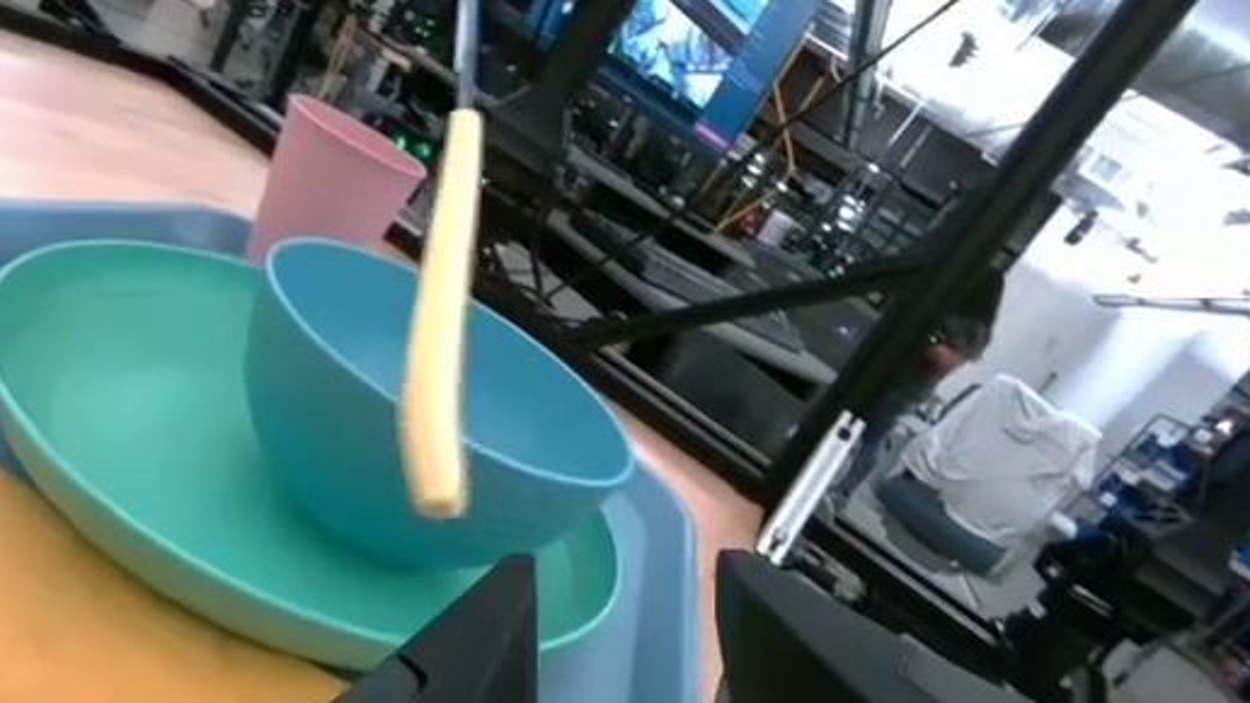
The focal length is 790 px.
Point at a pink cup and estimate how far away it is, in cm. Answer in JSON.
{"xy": [342, 178], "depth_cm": 39.6}
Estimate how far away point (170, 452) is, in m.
0.275
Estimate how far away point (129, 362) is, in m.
0.302
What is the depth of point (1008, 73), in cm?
393.5
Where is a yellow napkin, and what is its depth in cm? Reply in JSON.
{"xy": [69, 663], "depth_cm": 18.4}
